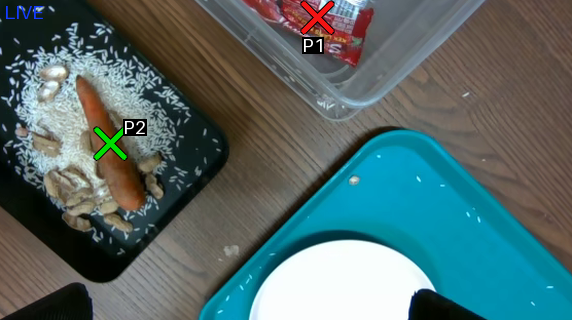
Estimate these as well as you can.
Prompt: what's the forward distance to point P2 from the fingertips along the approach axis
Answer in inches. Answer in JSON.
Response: {"value_in": 8.5}

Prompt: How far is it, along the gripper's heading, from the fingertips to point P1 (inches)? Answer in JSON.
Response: {"value_in": 9.3}

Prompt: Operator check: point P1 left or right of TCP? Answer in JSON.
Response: {"value": "right"}

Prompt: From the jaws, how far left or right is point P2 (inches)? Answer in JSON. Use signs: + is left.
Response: {"left_in": 5.0}

